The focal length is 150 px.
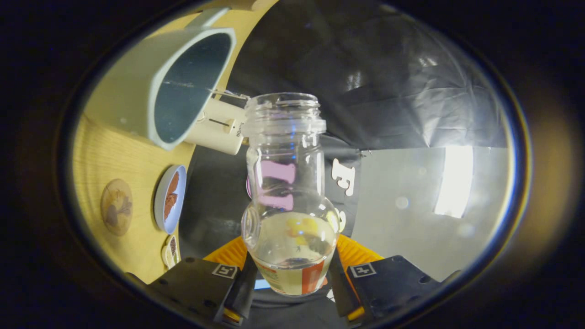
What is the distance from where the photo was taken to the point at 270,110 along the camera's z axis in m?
0.07

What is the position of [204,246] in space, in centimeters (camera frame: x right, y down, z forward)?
(-47.7, 45.2, 57.4)

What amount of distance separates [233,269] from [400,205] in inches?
69.81

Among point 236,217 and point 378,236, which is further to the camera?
point 378,236

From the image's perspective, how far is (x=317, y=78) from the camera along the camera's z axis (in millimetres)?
690

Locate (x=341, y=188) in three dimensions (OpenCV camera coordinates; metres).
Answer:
(0.416, 0.195, 1.309)

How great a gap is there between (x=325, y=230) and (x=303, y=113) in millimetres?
77

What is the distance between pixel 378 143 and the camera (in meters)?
1.32

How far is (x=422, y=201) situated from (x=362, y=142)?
3.379ft

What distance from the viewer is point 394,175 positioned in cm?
144.2

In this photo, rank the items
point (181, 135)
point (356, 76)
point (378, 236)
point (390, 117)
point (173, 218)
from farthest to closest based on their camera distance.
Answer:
point (378, 236) → point (390, 117) → point (356, 76) → point (173, 218) → point (181, 135)

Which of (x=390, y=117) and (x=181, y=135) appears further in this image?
(x=390, y=117)

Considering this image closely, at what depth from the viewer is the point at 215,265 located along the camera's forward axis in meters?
0.07

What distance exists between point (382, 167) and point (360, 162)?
0.958ft

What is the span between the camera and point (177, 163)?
1.111ft

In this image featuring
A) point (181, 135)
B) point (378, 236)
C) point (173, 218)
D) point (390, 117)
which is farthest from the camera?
point (378, 236)

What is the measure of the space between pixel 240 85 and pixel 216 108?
632mm

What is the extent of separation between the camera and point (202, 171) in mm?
694

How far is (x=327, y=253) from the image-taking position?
79 millimetres

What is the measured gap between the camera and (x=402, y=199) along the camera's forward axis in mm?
1323

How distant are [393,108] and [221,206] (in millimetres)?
1263

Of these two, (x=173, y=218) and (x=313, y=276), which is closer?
(x=313, y=276)

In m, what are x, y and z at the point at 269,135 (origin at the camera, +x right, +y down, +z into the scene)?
(-0.013, -0.019, 0.071)
